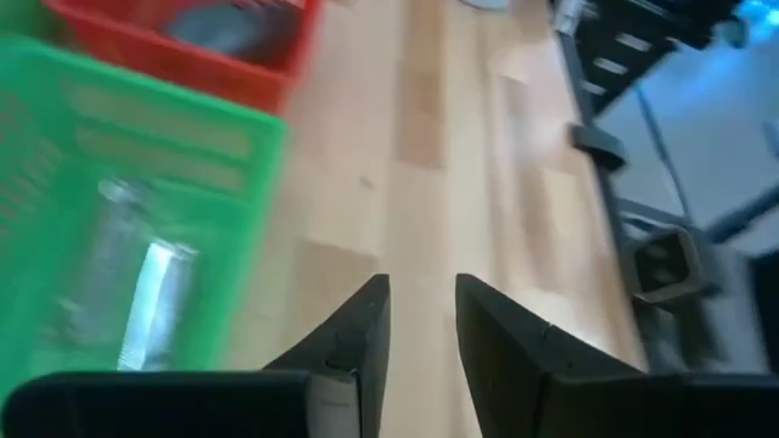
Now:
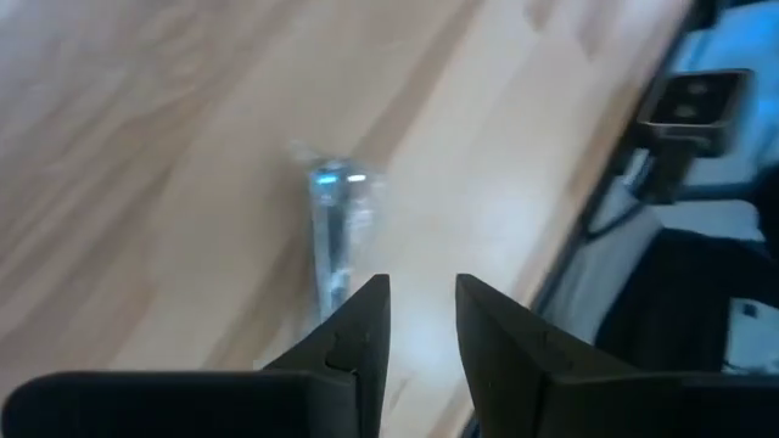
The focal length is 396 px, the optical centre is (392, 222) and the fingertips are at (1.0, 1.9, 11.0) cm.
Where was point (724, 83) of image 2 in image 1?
[673, 242]
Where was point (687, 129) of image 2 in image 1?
[675, 287]
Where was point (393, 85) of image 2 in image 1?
out of view
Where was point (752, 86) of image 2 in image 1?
[693, 240]
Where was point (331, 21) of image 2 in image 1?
out of view
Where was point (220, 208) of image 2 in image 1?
out of view
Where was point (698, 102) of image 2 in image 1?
[665, 263]
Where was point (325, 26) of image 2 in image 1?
out of view
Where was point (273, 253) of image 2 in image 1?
out of view
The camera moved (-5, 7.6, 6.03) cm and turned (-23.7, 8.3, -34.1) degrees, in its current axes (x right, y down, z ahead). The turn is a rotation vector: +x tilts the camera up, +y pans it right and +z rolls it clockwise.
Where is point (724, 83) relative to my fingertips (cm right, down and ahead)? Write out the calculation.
Same point in image 1: (673, 242)
Lens distortion: small
Corrected for the turn = (673, 242) rotated by (23.7, -8.3, 34.1) degrees = (586, 216)
Disparity in x = 586 - 724 = -138 px
Pixels from centre = 586 - 392 = 194 px
Depth = (focal length · move right - pixels from centre · move ahead) / disparity = (396 · (-5) - 194 · 6.03) / (-138) = (-1980 - 1169.82) / (-138) = -3149.82 / (-138) = 22.8 cm
Right of the camera ≈ 19.4 cm
Down from the camera ≈ -8.2 cm
From the fingertips = (right, down, depth) - fingertips = (19.4, -8.2, 22.8) - (1.0, 1.9, 11.0) = (18.4, -10.1, 11.8) cm
Would closing now pinch that exact spot? no
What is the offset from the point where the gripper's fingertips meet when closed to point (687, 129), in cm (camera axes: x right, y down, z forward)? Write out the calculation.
Same point in image 1: (675, 287)
Lens distortion: small
Corrected for the turn = (675, 287) rotated by (23.7, -8.3, 34.1) degrees = (558, 247)
Disparity in x = 558 - 687 = -129 px
Pixels from centre = 558 - 392 = 166 px
Depth = (focal length · move right - pixels from centre · move ahead) / disparity = (396 · (-5) - 166 · 6.03) / (-129) = (-1980 - 1000.98) / (-129) = -2980.98 / (-129) = 23.1 cm
Right of the camera ≈ 17.5 cm
Down from the camera ≈ -5.5 cm
From the fingertips = (right, down, depth) - fingertips = (17.5, -5.5, 23.1) - (1.0, 1.9, 11.0) = (16.5, -7.4, 12.1) cm
Would closing now pinch that exact spot? no
